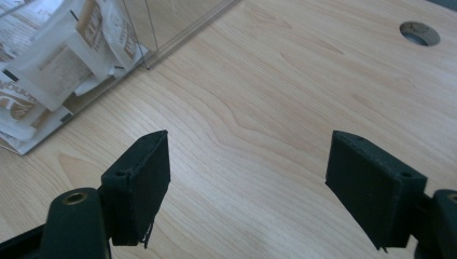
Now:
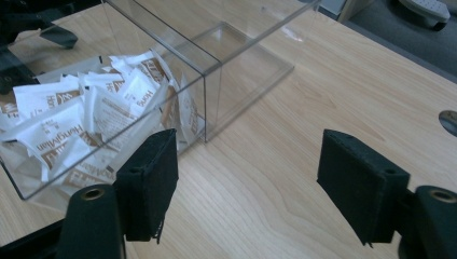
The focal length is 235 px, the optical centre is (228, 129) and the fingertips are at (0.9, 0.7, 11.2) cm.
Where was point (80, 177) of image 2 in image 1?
out of view
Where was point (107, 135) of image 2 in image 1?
[12, 47]
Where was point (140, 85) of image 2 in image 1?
[56, 1]
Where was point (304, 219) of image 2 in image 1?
[256, 131]
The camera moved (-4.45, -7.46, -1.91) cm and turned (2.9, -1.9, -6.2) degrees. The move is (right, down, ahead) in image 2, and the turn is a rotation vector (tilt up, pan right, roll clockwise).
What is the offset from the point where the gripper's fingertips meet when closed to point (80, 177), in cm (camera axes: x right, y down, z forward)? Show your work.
Match in image 1: out of view, so can't triangulate
Depth ≈ 16.2 cm
Right of the camera = (x - centre x) × depth / focal length = (80 - 228) × 16.2 / 235 = -10.2 cm
Down from the camera = (y - centre y) × depth / focal length = (177 - 129) × 16.2 / 235 = 3.3 cm
From the fingertips = (right, down, depth) - fingertips = (-10.2, 3.3, 16.2) - (0.9, 0.7, 11.2) = (-11.1, 2.6, 5.0) cm
Between the fingers? no
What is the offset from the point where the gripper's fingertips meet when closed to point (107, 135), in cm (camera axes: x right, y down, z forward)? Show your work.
Match in image 1: (12, 47)
Lens distortion: small
Corrected for the turn = (12, 47) rotated by (-2.9, 1.9, 6.2) degrees = (39, 41)
Disparity in y = 41 - 135 = -94 px
Pixels from centre = 41 - 129 = -88 px
Depth = (focal length × move down - pixels from centre × move ahead) / disparity = (235 × (-7.46) - (-88) × (-1.91)) / (-94) = (-1753.1 - 168.08) / (-94) = -1921.18 / (-94) = 20.4 cm
Right of the camera = (x - centre x) × depth / focal length = (107 - 228) × 20.4 / 235 = -10.5 cm
Down from the camera = (y - centre y) × depth / focal length = (135 - 129) × 20.4 / 235 = 0.5 cm
From the fingertips = (right, down, depth) - fingertips = (-10.5, 0.5, 20.4) - (0.9, 0.7, 11.2) = (-11.4, -0.2, 9.2) cm
Between the fingers? no
